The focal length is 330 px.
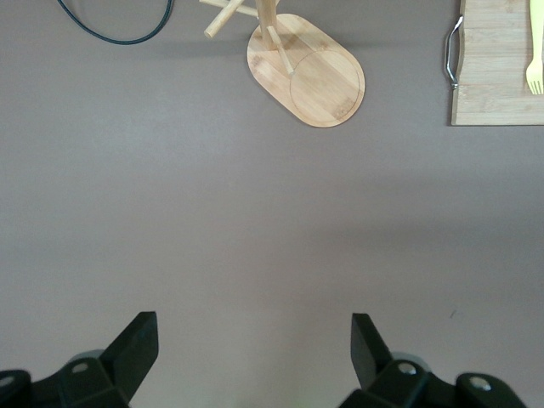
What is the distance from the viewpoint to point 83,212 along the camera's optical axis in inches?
24.42

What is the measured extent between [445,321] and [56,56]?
2.866 feet

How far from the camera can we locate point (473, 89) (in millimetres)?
554

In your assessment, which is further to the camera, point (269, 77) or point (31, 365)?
point (31, 365)

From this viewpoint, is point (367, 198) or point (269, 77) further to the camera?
point (367, 198)

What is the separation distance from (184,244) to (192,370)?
26.6 centimetres

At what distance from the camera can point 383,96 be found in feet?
1.89

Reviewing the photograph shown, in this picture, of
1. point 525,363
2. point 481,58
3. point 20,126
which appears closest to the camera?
point 481,58

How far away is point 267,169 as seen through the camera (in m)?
0.60

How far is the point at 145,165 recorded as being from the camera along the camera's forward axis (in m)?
0.60

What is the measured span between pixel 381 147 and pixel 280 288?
32.2 cm

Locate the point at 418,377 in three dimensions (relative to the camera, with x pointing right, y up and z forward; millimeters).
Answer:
(44, -52, 100)

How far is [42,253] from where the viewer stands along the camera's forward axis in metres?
0.64

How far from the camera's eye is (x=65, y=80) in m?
0.58

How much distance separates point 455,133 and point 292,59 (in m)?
0.32

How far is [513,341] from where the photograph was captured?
644 mm

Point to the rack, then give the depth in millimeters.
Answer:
[310, 71], 562 millimeters

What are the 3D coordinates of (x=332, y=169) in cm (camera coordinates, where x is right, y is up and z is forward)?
(10.5, 6.9, 59.8)
